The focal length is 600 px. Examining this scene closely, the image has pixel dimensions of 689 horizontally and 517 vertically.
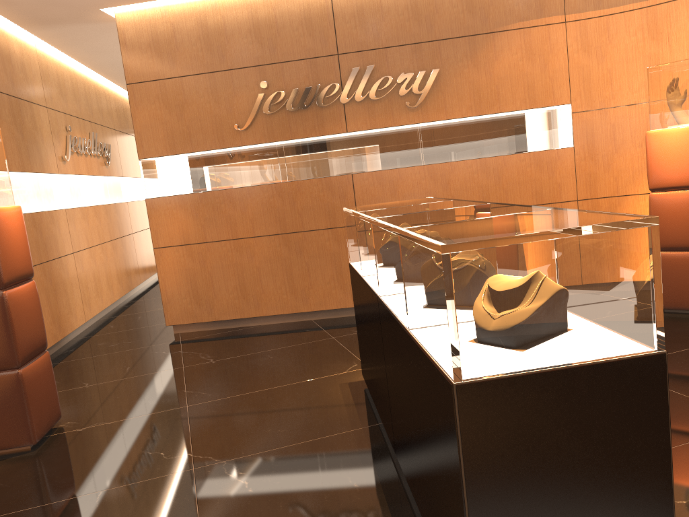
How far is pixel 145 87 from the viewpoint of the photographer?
235 inches

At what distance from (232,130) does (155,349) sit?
7.48 ft

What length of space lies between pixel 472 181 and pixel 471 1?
5.50ft

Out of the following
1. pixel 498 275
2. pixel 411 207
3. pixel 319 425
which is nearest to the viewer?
pixel 498 275

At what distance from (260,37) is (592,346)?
5033mm

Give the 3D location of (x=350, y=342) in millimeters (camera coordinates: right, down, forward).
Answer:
(50, 732, 5215)

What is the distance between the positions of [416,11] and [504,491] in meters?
5.00

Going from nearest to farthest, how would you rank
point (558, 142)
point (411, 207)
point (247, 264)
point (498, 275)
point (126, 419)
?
point (498, 275) < point (411, 207) < point (126, 419) < point (558, 142) < point (247, 264)

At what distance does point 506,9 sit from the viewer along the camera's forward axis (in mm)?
5579

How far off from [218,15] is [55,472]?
434 centimetres

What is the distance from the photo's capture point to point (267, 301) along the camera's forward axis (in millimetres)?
6175

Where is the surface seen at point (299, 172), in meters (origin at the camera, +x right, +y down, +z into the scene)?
(-0.45, -0.86, 5.96)

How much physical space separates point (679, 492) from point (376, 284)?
1.53 m

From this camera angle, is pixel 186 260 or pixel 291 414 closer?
pixel 291 414

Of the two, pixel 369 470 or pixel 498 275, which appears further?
pixel 369 470

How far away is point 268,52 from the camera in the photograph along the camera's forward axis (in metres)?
5.81

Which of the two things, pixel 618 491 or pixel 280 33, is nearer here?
pixel 618 491

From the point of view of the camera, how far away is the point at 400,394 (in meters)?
2.53

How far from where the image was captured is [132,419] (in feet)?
13.1

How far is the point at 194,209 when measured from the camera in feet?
20.0

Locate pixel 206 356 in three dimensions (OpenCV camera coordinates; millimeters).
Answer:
(-1226, 873, 5318)

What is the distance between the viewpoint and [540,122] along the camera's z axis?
5705mm

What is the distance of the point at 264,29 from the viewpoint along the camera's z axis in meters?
5.78
